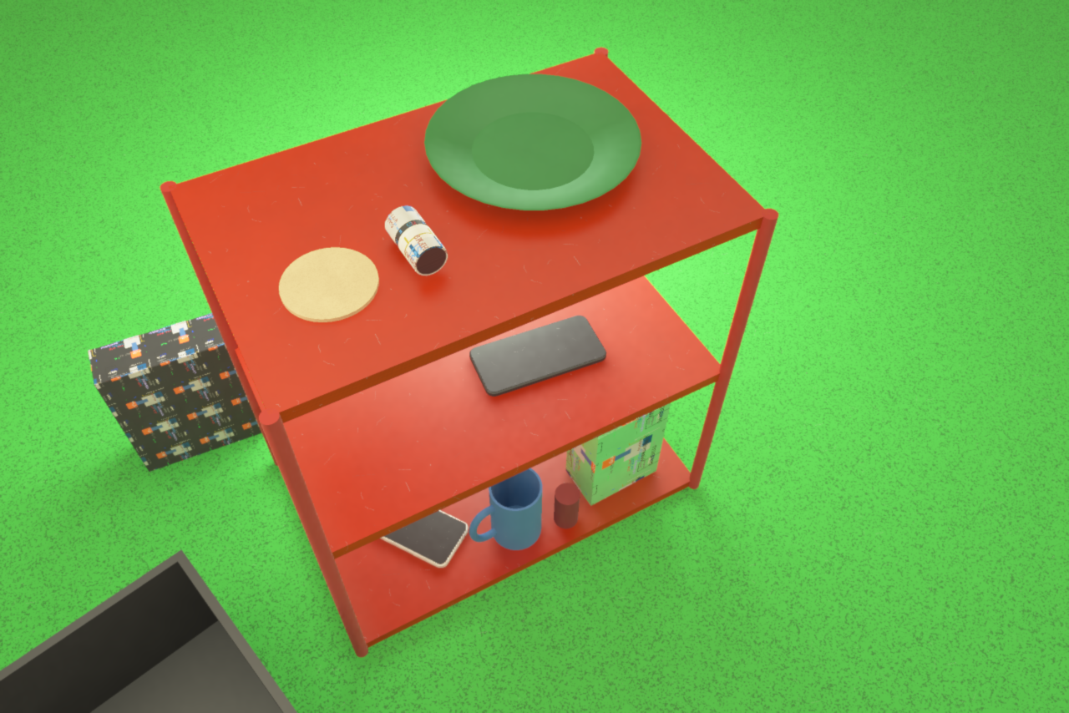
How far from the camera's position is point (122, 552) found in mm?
1179

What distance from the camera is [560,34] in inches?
76.93

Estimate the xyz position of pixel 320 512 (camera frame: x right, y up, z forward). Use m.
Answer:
(-0.222, -0.162, 0.926)

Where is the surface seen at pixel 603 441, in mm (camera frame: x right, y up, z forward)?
(84, -104, 1092)

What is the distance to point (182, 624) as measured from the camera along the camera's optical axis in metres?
1.069

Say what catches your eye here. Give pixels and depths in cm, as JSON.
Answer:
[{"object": "battery", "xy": [416, 240], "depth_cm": 78.2}, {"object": "phone", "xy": [536, 355], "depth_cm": 104.7}]

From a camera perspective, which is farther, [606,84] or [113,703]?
[113,703]

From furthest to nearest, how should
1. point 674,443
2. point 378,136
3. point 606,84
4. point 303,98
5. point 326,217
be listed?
point 303,98, point 674,443, point 606,84, point 378,136, point 326,217

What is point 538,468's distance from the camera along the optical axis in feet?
4.086

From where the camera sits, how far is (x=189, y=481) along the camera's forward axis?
1.246 metres

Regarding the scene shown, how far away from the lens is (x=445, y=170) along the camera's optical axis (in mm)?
864

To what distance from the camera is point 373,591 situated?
1131 millimetres

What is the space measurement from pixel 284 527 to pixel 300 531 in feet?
0.076

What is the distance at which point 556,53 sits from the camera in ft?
6.265

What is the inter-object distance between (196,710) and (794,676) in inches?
28.14

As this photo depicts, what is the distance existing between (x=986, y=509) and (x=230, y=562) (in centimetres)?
102.5

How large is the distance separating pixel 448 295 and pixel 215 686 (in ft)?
2.006

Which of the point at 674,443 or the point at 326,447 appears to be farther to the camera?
the point at 674,443
